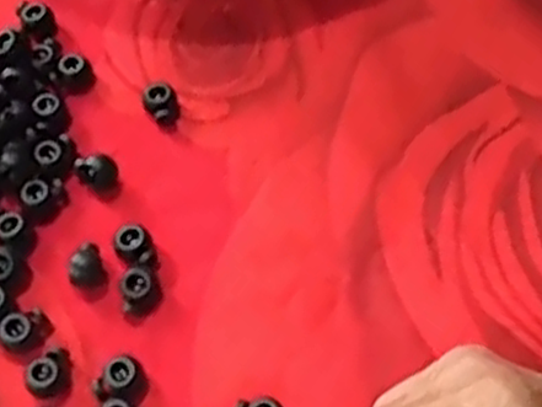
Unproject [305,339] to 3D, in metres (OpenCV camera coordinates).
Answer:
(0.014, 0.054, 0.349)

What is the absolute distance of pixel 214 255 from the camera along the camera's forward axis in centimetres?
36.9

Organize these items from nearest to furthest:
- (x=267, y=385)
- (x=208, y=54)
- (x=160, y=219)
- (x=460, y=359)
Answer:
(x=460, y=359) < (x=267, y=385) < (x=160, y=219) < (x=208, y=54)

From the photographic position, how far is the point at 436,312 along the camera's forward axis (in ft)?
1.152

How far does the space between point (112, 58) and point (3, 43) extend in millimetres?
49

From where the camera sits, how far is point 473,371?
0.899ft

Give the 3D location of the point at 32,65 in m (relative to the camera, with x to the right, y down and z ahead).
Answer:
(-0.109, -0.063, 0.411)

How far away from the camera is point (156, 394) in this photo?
1.126ft

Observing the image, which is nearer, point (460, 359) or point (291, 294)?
point (460, 359)

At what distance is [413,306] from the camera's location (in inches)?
13.95

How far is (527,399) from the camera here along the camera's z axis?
254 millimetres

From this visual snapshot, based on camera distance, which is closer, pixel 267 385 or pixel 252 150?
pixel 267 385

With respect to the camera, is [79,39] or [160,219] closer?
[160,219]

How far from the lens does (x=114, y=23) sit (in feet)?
1.432

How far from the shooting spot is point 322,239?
37.2 centimetres

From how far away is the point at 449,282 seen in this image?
0.357 meters

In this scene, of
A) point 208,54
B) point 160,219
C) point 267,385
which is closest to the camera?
point 267,385

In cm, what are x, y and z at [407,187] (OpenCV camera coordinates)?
(6.0, -0.7, 38.4)

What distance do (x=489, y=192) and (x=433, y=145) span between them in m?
0.035

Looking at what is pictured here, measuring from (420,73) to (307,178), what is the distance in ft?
0.252

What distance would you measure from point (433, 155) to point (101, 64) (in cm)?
16.2

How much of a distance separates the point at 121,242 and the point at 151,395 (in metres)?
0.064

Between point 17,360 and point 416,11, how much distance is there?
23.8 centimetres
